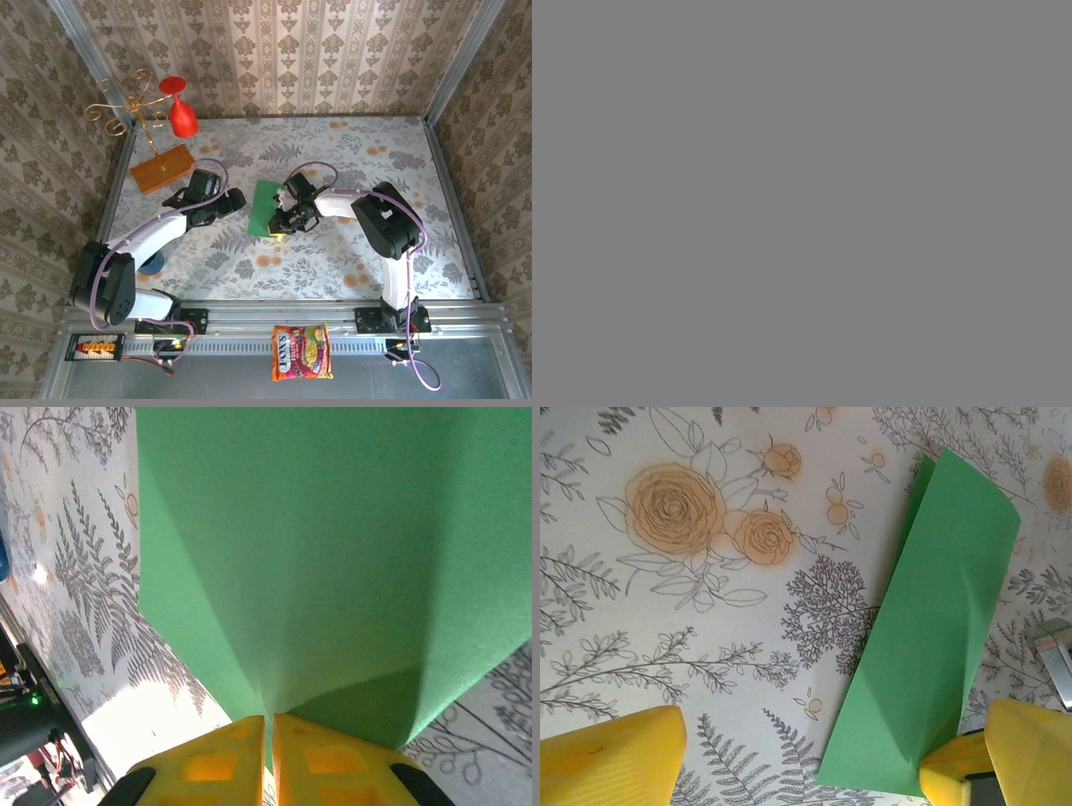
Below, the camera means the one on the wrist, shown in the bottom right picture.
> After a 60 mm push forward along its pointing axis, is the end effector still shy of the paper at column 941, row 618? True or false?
True.
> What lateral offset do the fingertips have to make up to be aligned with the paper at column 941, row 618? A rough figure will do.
7 cm right.
